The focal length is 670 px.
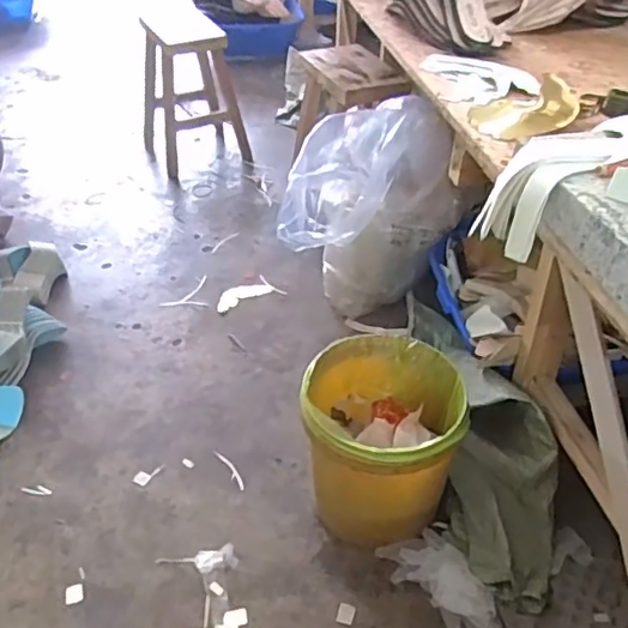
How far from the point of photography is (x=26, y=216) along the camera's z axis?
2.034m

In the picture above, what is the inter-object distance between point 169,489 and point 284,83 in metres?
1.993

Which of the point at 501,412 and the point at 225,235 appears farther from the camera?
the point at 225,235

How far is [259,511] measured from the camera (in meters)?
1.240

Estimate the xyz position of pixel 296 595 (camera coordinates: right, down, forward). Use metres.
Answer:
(-0.029, 0.468, 1.109)

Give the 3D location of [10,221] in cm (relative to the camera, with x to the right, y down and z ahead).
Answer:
(-87.5, -26.7, 191.8)

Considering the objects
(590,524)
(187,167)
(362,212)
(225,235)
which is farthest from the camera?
(187,167)

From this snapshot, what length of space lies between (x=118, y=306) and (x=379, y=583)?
982mm

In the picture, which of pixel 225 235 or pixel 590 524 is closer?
pixel 590 524

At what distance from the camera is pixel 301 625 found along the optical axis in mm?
1074

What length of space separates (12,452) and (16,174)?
52.02 inches

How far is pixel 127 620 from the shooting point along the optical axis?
3.545 feet

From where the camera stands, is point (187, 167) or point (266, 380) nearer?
point (266, 380)

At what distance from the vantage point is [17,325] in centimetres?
146.6

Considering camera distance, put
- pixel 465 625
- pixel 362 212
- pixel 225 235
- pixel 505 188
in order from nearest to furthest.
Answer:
pixel 505 188
pixel 465 625
pixel 362 212
pixel 225 235

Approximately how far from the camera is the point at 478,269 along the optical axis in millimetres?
1671

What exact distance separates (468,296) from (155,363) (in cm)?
73.7

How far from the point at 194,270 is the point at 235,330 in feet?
0.946

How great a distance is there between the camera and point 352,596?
1110mm

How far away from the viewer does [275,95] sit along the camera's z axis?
273.9 cm

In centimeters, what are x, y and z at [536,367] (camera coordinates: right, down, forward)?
(40.3, 9.7, 120.8)

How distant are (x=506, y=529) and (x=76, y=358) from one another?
1020mm

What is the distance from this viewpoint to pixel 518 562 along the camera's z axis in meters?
1.124
